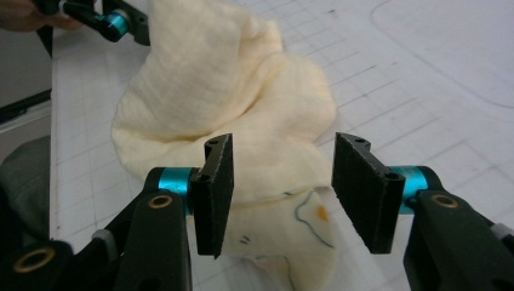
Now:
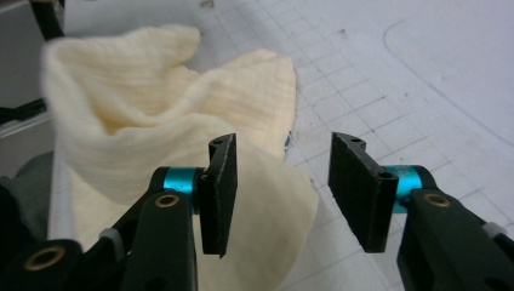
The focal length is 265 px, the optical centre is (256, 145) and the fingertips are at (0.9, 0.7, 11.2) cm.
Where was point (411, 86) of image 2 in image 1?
[398, 56]
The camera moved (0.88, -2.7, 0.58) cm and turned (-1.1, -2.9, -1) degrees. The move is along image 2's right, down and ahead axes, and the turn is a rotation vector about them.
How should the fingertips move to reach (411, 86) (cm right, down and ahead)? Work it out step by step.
Match in image 1: (398, 56)
Lens distortion: small
Without the rotation = (398, 56) rotated by (1.1, 2.9, 1) degrees = (418, 50)
Shift in y = 50 - 86 = -36 px
Pixels from centre = 50 - 145 = -95 px
Depth = (focal length × move down - pixels from centre × move ahead) / shift = (265 × (-2.7) - (-95) × 0.58) / (-36) = (-715.5 - (-55.1)) / (-36) = -660.4 / (-36) = 18.3 cm
Right of the camera = (x - centre x) × depth / focal length = (411 - 256) × 18.3 / 265 = 10.7 cm
Down from the camera = (y - centre y) × depth / focal length = (86 - 145) × 18.3 / 265 = -4.1 cm
Offset = (right, down, depth) - fingertips = (10.7, -4.1, 18.3) - (0.9, 0.7, 11.2) = (9.8, -4.8, 7.1) cm
Between the fingers? no
